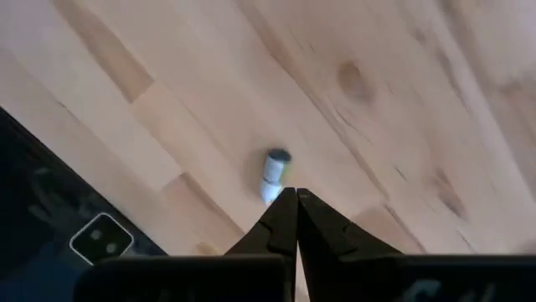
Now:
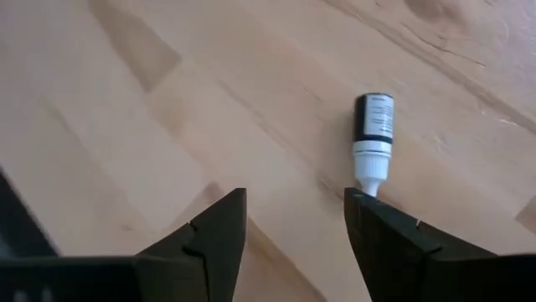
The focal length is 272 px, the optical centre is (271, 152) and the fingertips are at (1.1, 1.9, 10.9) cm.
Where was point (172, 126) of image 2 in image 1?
[152, 129]
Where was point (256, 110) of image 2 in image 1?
[212, 132]
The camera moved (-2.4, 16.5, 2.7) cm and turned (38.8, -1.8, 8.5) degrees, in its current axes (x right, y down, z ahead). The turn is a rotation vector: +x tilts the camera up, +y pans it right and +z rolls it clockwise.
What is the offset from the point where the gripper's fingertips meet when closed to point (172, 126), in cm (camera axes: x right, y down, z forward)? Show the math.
Match in image 1: (152, 129)
Lens distortion: small
Corrected for the turn = (152, 129) rotated by (-38.8, 1.8, -8.5) degrees = (150, 357)
Disparity in y = 357 - 126 = 231 px
Pixels from centre = 357 - 152 = 205 px
Depth = (focal length * move down - pixels from centre * move ahead) / disparity = (272 * 16.5 - 205 * 2.7) / 231 = (4488 - 553.5) / 231 = 3934.5 / 231 = 17.0 cm
Right of the camera = (x - centre x) * depth / focal length = (172 - 271) * 17.0 / 272 = -6.2 cm
Down from the camera = (y - centre y) * depth / focal length = (126 - 152) * 17.0 / 272 = -1.6 cm
From the fingertips = (right, down, depth) - fingertips = (-6.2, -1.6, 17.0) - (1.1, 1.9, 10.9) = (-7.3, -3.5, 6.1) cm
Would the fingertips close on that exact spot? no
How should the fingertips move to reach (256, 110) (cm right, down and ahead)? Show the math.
Match in image 1: (212, 132)
Lens distortion: small
Corrected for the turn = (212, 132) rotated by (-38.8, 1.8, -8.5) degrees = (222, 350)
Disparity in y = 350 - 110 = 240 px
Pixels from centre = 350 - 152 = 198 px
Depth = (focal length * move down - pixels from centre * move ahead) / disparity = (272 * 16.5 - 198 * 2.7) / 240 = (4488 - 534.6) / 240 = 3953.4 / 240 = 16.5 cm
Right of the camera = (x - centre x) * depth / focal length = (256 - 271) * 16.5 / 272 = -0.9 cm
Down from the camera = (y - centre y) * depth / focal length = (110 - 152) * 16.5 / 272 = -2.5 cm
From the fingertips = (right, down, depth) - fingertips = (-0.9, -2.5, 16.5) - (1.1, 1.9, 10.9) = (-2.0, -4.4, 5.6) cm
Would the fingertips close on that exact spot? no
